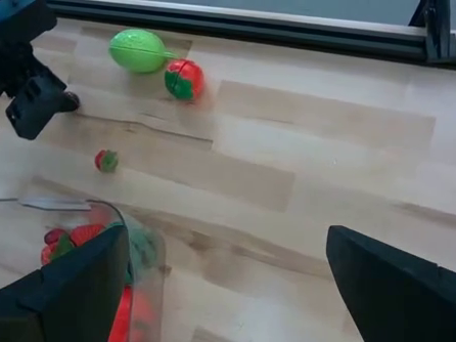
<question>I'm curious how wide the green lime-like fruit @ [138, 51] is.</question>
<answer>6.7 centimetres.</answer>
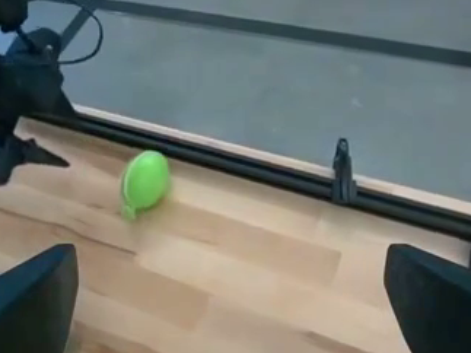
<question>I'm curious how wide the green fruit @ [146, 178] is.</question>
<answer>5.3 centimetres.</answer>
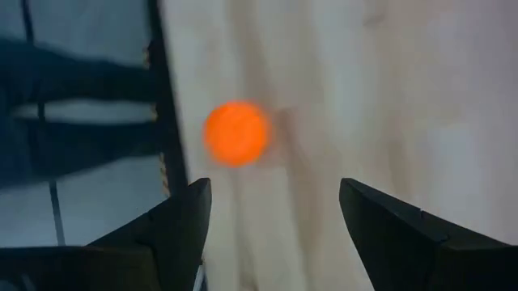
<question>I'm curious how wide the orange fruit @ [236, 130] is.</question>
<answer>5.1 centimetres.</answer>
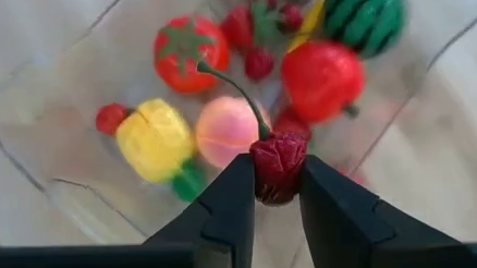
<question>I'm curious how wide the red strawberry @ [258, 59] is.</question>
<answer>2.2 centimetres.</answer>
